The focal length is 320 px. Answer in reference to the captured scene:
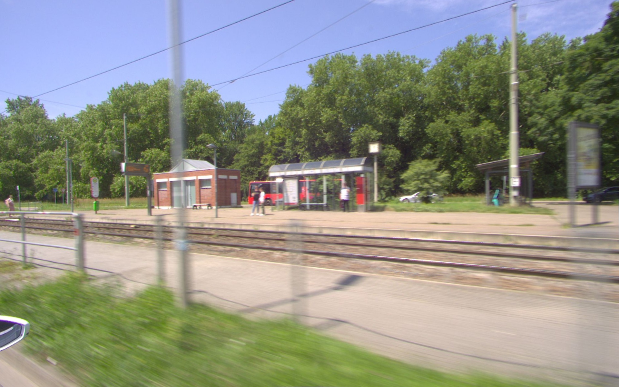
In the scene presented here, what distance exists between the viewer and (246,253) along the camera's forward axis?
27.0 feet

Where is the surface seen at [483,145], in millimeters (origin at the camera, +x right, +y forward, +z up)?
(21954, 40036, 6485)

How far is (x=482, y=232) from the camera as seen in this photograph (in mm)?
9148

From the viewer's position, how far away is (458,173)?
1686 inches

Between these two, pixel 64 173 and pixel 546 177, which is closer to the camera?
pixel 546 177

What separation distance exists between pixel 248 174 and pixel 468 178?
34.6 metres

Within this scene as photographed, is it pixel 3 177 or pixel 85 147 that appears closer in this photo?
pixel 85 147

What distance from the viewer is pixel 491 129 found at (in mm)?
37923

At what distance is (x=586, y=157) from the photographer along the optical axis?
9763 mm

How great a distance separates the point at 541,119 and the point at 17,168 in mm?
101447

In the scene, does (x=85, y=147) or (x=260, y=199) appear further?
(x=85, y=147)

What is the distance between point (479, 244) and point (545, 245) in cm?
156

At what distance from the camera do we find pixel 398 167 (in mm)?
54244

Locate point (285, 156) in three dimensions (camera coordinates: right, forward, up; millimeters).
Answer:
(-3929, 51940, 6727)

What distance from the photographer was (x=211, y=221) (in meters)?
14.7

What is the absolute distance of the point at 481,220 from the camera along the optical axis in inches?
513

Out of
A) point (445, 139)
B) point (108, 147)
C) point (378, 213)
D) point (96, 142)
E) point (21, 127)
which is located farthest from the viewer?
point (21, 127)

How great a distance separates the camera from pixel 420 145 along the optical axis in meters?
52.9

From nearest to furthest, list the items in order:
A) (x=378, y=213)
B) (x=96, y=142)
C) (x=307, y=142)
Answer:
(x=378, y=213), (x=307, y=142), (x=96, y=142)

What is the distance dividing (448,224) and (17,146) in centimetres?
10419

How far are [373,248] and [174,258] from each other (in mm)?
4837

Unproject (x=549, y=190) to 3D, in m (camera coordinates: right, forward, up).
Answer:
(32.51, 42.89, 1.17)

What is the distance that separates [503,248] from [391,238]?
288 centimetres
